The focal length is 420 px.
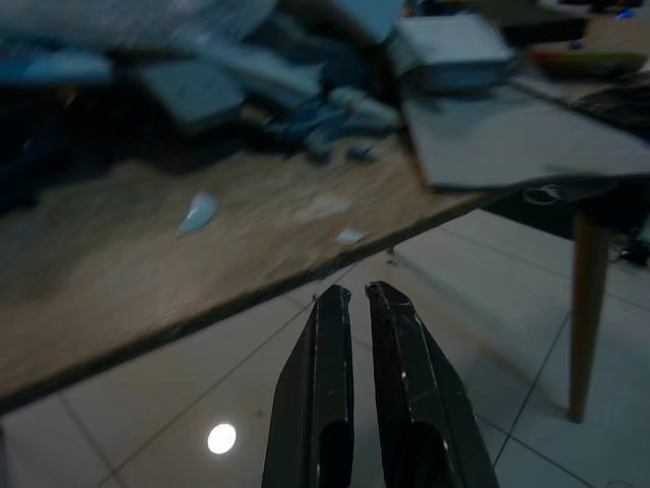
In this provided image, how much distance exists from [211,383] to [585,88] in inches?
34.68

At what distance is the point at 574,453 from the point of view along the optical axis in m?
0.809

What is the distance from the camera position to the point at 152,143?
0.277 metres

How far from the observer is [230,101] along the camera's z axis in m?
0.248

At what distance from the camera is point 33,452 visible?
0.822 meters

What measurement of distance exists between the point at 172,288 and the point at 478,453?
13.3 centimetres

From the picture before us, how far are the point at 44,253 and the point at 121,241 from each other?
34 mm

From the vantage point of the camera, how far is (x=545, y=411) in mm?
872

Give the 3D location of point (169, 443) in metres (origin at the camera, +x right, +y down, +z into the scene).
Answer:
(-0.324, 0.409, 0.835)

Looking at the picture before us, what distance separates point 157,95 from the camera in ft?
0.772

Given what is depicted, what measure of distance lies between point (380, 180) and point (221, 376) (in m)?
0.837

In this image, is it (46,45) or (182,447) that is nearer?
(46,45)

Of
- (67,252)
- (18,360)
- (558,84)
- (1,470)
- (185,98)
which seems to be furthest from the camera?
(1,470)

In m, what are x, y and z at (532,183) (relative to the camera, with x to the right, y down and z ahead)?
(0.116, -0.034, 0.232)

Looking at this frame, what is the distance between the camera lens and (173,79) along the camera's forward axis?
0.244 m

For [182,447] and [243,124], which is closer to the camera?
[243,124]

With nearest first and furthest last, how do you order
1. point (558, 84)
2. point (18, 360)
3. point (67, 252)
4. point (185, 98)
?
point (18, 360)
point (67, 252)
point (185, 98)
point (558, 84)

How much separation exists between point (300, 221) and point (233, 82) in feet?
0.381

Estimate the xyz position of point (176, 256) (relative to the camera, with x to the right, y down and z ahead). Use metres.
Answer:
(-0.066, 0.006, 0.180)

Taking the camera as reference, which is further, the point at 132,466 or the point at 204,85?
the point at 132,466

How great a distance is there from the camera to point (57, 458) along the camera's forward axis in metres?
0.814

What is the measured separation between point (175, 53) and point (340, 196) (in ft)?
0.476

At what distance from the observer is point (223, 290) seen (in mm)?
162
